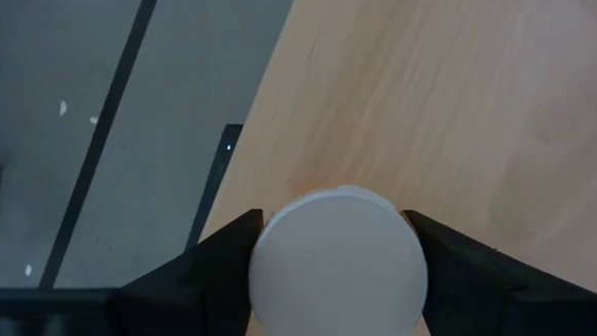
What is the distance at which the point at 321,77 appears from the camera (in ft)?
0.51

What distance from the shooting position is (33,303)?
0.04m

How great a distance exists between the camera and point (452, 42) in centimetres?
14.1

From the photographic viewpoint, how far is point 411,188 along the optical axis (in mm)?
143

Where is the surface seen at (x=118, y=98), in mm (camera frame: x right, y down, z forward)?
(-622, -239, 1164)

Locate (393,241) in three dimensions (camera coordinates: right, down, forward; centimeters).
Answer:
(2.3, 1.8, 8.0)

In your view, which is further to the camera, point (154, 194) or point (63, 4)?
point (63, 4)

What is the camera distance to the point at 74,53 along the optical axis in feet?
3.97

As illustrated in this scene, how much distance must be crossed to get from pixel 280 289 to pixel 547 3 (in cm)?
15.1

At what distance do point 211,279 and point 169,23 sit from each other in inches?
50.09

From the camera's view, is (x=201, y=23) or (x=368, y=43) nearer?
(x=368, y=43)

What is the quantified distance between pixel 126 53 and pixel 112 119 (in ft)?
0.76

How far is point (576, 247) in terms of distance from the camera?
0.412ft

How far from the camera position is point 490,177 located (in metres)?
0.14

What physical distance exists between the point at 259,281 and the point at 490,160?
0.11m

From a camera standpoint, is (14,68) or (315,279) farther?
(14,68)

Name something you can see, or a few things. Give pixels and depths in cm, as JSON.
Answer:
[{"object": "white-capped orange pill bottle", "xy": [338, 267], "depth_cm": 8.1}]

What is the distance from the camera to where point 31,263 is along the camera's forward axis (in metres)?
1.23
